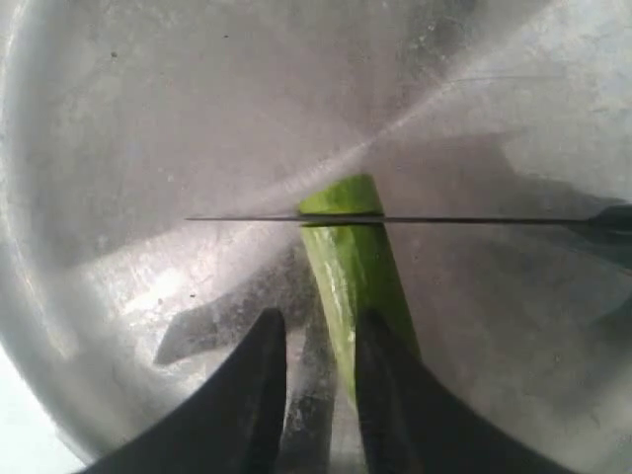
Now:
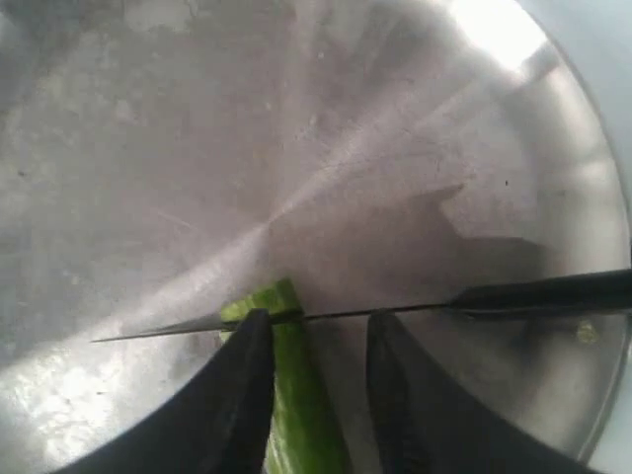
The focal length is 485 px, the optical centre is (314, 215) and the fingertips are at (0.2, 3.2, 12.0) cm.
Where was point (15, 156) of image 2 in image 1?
[107, 34]
